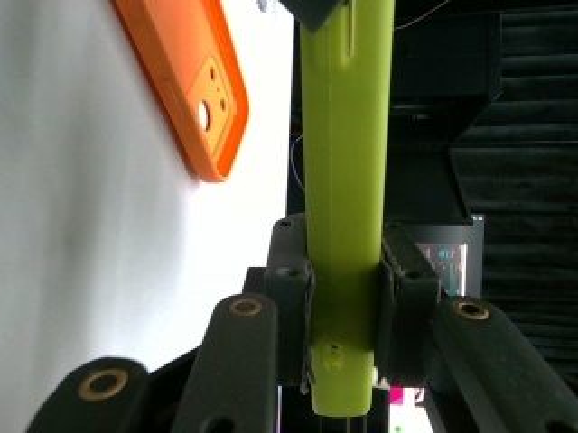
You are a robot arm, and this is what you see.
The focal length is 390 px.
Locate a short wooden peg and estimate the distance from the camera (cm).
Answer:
I can't answer that: there isn't a short wooden peg in the photo.
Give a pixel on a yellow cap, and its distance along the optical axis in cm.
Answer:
This photo doesn't show any yellow cap.
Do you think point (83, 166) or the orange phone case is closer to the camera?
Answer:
Point (83, 166) sits closer.
